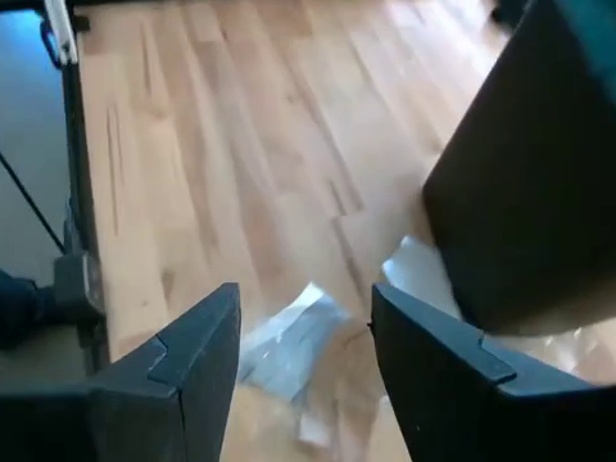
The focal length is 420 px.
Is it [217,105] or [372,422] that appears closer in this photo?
[372,422]

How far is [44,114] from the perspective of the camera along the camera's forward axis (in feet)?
4.275

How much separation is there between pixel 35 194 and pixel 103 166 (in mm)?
952

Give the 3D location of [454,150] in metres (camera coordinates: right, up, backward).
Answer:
(0.134, 0.074, -0.396)

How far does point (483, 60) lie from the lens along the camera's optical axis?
0.610 metres

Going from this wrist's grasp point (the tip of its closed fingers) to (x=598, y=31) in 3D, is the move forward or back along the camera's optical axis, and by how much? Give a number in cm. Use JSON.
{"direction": "forward", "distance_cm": 11.7}

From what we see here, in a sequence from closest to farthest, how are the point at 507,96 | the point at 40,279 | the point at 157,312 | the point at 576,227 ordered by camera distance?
1. the point at 576,227
2. the point at 507,96
3. the point at 157,312
4. the point at 40,279

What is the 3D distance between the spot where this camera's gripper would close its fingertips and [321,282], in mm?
298

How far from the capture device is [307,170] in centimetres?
46.7

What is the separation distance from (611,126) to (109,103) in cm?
46.4

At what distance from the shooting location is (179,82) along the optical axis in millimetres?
497

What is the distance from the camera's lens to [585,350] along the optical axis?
0.417 metres

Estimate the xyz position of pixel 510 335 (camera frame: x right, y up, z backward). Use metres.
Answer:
(0.185, -0.097, -0.400)

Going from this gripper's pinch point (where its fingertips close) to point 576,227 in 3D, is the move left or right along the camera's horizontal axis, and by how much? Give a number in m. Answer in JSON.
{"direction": "right", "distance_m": 0.164}

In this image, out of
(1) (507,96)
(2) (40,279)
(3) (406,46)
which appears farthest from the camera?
(2) (40,279)

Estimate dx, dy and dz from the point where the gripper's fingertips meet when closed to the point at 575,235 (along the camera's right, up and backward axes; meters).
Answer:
(0.165, 0.016, -0.163)

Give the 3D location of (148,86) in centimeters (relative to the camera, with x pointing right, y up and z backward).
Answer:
(-19.4, 17.5, -48.7)

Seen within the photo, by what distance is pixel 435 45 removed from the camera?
60.9 cm

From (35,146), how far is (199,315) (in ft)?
4.798

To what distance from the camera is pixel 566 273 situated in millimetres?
288

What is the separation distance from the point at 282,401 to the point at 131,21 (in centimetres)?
51.3

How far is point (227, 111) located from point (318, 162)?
12.6cm

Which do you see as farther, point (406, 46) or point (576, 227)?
point (406, 46)

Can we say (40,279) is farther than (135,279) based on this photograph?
Yes

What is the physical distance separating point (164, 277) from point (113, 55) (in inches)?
12.29

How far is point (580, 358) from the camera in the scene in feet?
1.352

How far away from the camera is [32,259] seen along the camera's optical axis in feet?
3.561
